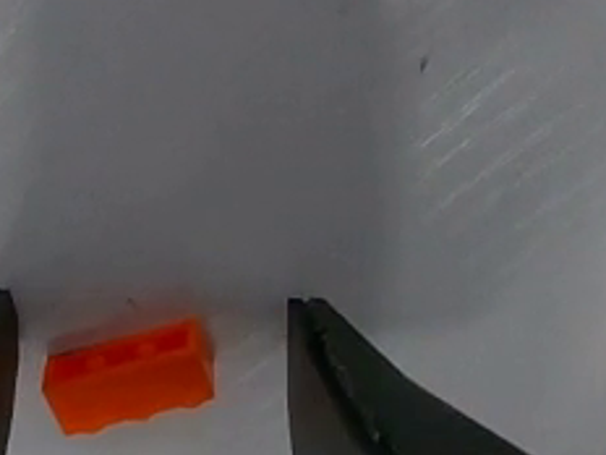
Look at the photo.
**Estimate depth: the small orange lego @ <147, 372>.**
Its depth is about 15cm.

